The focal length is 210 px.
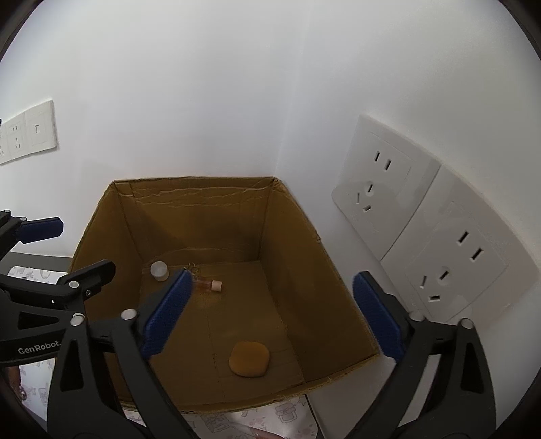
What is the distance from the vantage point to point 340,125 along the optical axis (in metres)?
0.182

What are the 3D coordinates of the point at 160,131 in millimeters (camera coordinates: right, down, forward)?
(-165, -122, 261)

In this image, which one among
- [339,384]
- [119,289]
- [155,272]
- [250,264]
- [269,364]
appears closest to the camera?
[339,384]

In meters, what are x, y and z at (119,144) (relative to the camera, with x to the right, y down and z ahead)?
(-0.236, -0.107, 0.248)

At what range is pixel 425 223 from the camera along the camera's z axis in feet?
0.329

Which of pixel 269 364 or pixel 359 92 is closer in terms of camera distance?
pixel 359 92

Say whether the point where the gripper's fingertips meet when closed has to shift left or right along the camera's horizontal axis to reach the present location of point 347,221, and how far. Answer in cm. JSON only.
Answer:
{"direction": "right", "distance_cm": 6.9}

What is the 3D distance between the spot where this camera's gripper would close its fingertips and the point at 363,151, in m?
0.115

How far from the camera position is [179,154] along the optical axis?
0.293 meters

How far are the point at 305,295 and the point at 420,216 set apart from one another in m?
0.192

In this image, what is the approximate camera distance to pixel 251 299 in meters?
0.375

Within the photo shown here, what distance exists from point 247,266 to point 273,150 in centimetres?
24.6

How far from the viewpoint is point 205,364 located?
0.846ft

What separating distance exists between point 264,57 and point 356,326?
342mm

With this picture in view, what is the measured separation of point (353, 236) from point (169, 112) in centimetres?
28.3

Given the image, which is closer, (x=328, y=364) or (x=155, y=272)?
(x=328, y=364)

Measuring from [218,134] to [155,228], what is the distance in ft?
0.656

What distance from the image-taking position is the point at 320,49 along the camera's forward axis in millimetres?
189

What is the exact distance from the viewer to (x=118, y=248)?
0.264 metres

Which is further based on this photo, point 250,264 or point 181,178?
point 250,264

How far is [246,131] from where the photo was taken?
302mm

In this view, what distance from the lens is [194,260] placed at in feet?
1.324

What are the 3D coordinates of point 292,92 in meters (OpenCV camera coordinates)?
(0.032, -0.182, 0.274)

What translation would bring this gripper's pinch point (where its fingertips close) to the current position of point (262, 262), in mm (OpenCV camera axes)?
(-21, 67, 303)

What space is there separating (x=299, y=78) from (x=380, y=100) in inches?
6.57

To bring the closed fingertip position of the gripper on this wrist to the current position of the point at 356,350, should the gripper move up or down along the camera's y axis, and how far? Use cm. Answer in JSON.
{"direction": "down", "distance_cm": 9.3}

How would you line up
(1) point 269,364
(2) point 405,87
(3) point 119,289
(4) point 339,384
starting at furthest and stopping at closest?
(1) point 269,364 → (3) point 119,289 → (4) point 339,384 → (2) point 405,87
